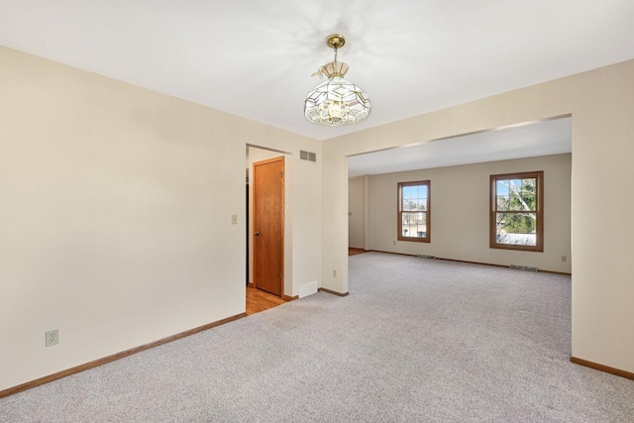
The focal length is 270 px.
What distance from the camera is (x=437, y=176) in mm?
7168

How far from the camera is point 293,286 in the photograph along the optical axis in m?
3.89

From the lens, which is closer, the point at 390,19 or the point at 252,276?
the point at 390,19

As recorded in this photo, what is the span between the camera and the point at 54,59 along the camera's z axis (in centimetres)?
207

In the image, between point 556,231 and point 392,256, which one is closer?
point 556,231

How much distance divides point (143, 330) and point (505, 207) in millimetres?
7165

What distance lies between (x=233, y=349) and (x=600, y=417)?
8.95 ft

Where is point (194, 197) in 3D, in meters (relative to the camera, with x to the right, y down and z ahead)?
(-1.32, -0.15, 2.87)

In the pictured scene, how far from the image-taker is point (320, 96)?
1770 mm

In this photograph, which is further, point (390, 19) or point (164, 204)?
point (164, 204)

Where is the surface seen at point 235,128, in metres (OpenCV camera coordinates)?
(-0.99, -1.01, 3.21)

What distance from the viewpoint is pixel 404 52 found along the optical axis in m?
1.96

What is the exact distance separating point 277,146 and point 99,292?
98.9 inches

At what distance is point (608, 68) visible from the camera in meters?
2.14

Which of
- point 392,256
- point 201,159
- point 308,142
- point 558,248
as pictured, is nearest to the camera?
point 201,159

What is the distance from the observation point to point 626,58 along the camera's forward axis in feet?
6.74

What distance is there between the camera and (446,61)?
6.88ft

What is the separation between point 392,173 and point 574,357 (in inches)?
248

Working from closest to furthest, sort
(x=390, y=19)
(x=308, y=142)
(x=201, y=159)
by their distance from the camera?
(x=390, y=19), (x=201, y=159), (x=308, y=142)

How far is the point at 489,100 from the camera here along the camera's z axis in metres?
2.71

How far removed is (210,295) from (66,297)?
3.99 ft

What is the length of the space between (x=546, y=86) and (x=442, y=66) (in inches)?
42.9

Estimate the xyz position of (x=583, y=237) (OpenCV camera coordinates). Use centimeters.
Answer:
(226, 22, 225)
